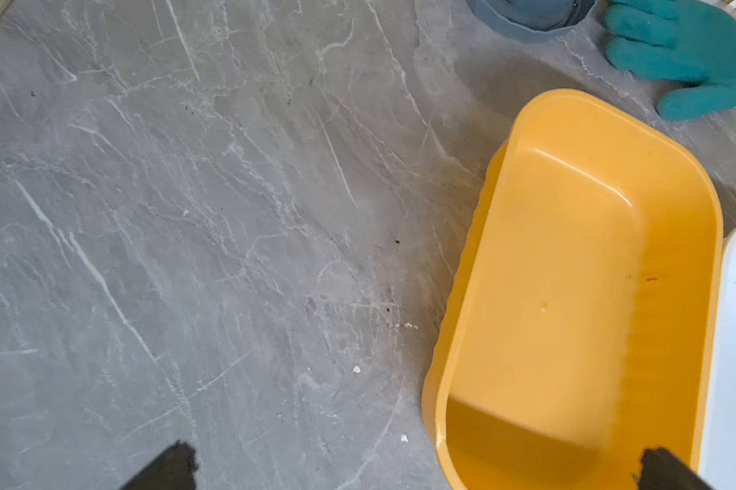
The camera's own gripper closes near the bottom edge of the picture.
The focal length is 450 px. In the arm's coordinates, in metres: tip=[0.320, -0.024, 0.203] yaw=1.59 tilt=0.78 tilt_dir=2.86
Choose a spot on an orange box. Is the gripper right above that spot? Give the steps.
Orange box: at (565, 379)
Where the gripper would land: (318, 391)
Offset right in the image ≈ 0.170 m
Offset up in the image ≈ 0.005 m
Image right, in the arm's axes = (cos(yaw), sin(yaw)) = (cos(1.59), sin(1.59)) = (-0.019, 1.000)
Image up, in the arm's axes = (-sin(yaw), cos(yaw)) = (-1.000, -0.019)
Move = offset right * image right + offset up * image up = 0.170 * (-0.019, 1.000) + 0.005 * (-1.000, -0.019) = (-0.008, 0.170) m
Target = tip + move = (0.320, -0.024) + (-0.008, 0.170) = (0.312, 0.146) m
Length of the move = sqrt((-0.008)^2 + 0.170^2) = 0.170 m
Lined up (within 0.02 m)? 0.170 >= 0.02, so no
